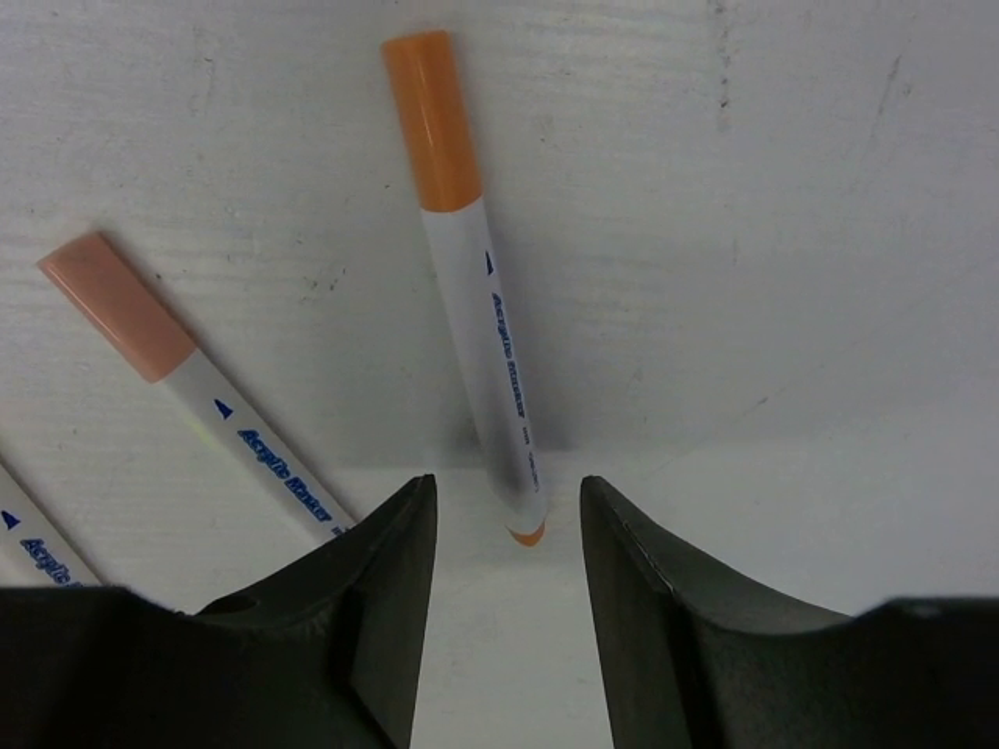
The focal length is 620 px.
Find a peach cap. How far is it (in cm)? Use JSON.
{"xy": [88, 272], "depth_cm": 12.1}
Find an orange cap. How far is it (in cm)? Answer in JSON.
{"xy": [417, 61], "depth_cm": 10.8}
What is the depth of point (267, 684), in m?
0.05
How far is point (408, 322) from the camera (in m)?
0.14
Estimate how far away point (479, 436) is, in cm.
15.6
